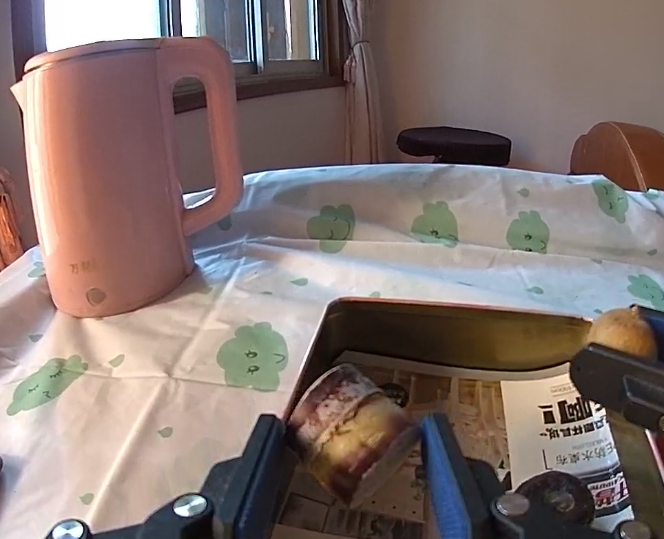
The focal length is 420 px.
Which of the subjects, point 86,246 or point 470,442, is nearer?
point 470,442

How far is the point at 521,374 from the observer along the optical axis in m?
0.220

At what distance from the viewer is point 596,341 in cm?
11.0

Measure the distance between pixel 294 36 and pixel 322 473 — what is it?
89.66 inches

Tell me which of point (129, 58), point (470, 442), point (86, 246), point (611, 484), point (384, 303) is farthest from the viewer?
point (86, 246)

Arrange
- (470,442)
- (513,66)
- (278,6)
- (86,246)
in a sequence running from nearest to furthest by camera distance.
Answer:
(470,442), (86,246), (278,6), (513,66)

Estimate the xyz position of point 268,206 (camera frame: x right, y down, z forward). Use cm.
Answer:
(-6.1, -6.1, 40.0)

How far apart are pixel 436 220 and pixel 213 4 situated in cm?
154.6

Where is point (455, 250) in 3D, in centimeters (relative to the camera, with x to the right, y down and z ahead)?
(10.8, -1.8, 35.9)

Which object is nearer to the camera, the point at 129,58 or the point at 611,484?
the point at 611,484

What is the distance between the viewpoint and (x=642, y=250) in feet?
1.153

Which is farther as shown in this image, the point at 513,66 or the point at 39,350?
the point at 513,66

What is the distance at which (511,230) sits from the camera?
374mm

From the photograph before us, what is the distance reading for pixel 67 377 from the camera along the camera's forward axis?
0.777ft

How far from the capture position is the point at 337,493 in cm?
10.2

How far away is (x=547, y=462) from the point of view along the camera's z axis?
0.537 feet

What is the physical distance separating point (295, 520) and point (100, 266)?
0.799 ft

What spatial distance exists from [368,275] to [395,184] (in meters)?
0.121

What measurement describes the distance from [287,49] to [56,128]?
6.481 feet

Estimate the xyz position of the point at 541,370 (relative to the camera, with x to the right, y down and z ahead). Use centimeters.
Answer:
(12.1, 5.6, 21.8)

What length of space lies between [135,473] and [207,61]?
0.289m

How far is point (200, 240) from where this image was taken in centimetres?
40.6

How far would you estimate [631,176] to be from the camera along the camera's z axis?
1119 mm
